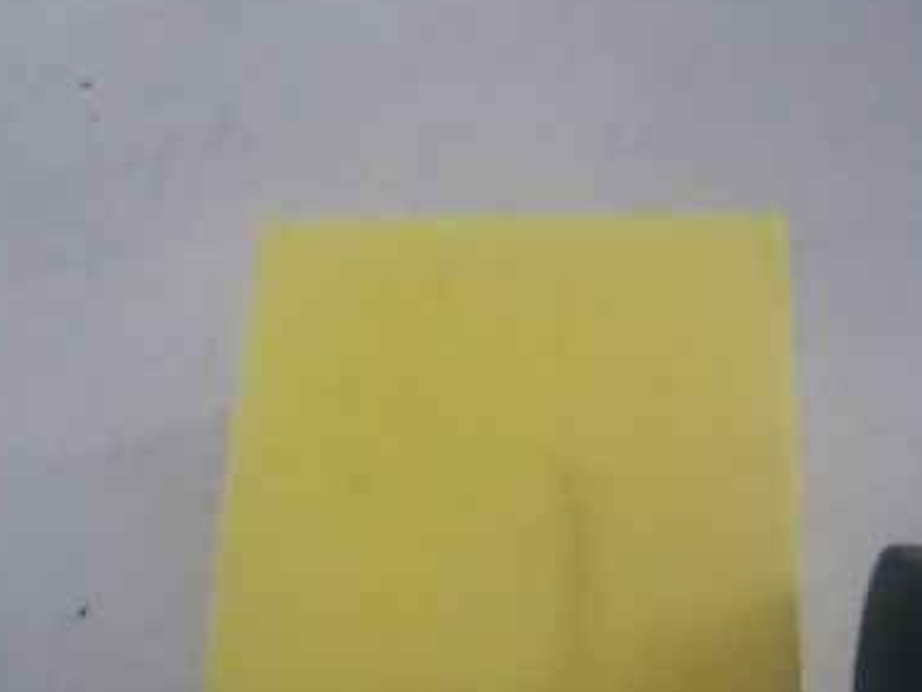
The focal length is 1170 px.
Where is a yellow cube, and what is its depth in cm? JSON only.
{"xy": [509, 526], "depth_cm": 12.0}
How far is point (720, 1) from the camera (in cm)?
21.0
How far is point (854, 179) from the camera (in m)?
0.195
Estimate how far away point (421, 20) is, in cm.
21.9
